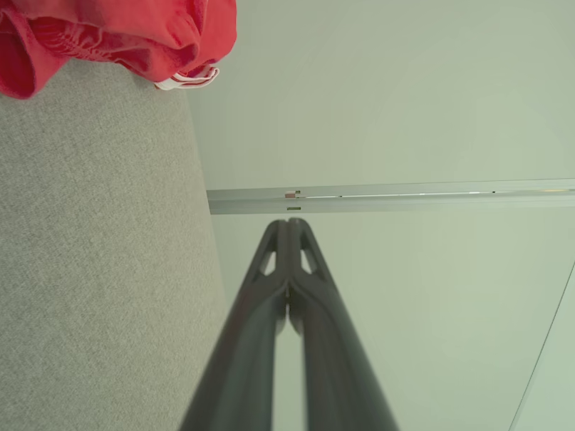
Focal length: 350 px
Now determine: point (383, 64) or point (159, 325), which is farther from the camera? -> point (383, 64)
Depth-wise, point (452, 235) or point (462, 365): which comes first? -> point (452, 235)
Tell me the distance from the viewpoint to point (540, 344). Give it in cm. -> 104.7
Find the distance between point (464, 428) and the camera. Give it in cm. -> 126.0
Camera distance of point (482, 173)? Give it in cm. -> 80.8
